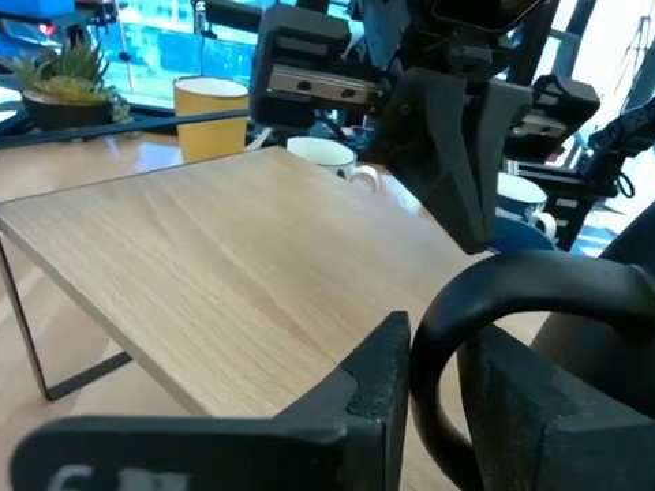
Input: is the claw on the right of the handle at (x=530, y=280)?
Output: No
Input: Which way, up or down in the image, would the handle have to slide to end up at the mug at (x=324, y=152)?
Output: Up
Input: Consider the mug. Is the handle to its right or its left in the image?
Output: Right
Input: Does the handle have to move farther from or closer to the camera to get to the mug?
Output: Farther
